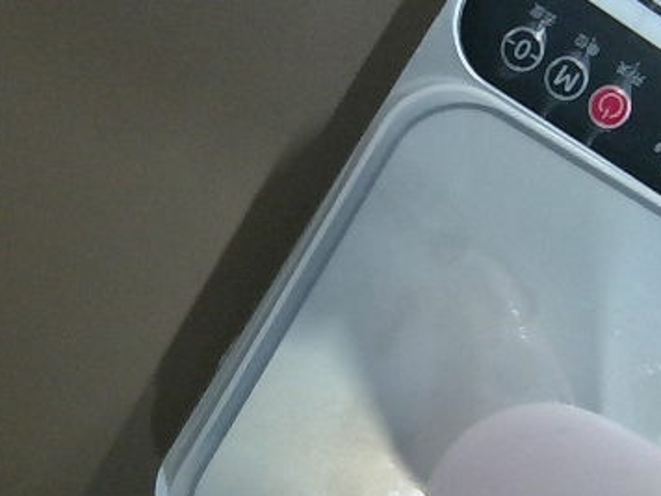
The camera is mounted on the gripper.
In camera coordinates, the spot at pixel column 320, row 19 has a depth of 9.5 inches.
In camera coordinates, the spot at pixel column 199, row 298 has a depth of 10.1 inches.
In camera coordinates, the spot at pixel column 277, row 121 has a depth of 9.8 inches.
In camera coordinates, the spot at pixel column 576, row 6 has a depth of 8.8 inches.
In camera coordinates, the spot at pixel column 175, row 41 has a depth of 9.5 inches.
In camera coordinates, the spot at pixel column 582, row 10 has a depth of 8.8 inches.
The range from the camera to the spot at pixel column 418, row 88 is 8.9 inches.
